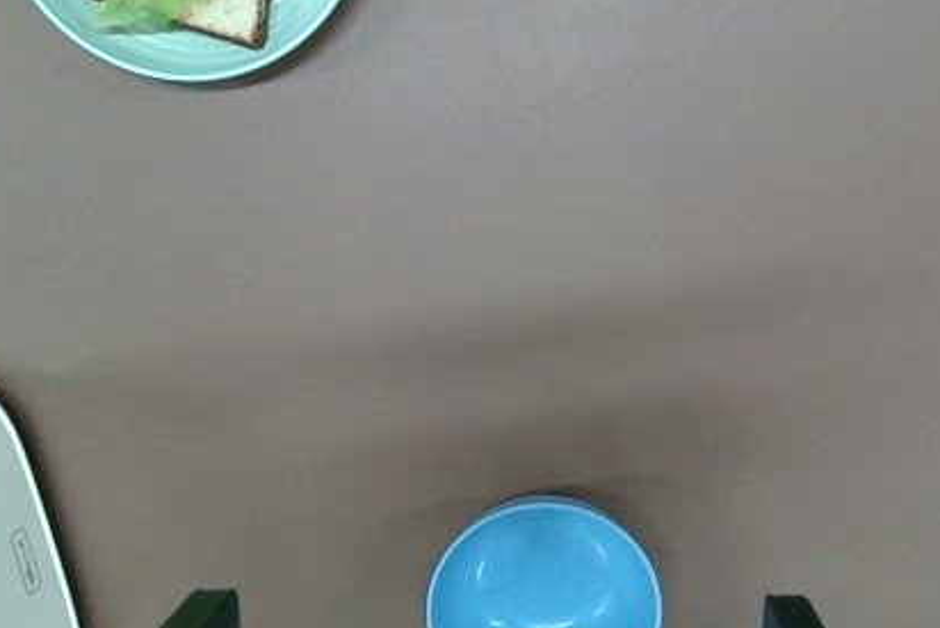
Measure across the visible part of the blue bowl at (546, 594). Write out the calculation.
Actual size ≈ 13.4 cm
Edge pixels: (427, 608), (660, 608)
Size in pixels = 660 - 427 = 233 px
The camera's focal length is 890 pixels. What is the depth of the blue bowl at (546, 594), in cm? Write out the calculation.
Depth = focal length × actual size / size in pixels = 890 × 13.4 / 233 = 51.2 cm
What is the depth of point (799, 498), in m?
0.545
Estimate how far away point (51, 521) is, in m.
0.542
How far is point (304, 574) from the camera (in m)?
0.550
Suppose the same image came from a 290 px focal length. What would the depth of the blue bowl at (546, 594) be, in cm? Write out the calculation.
Depth = focal length × actual size / size in pixels = 290 × 13.4 / 233 = 16.7 cm
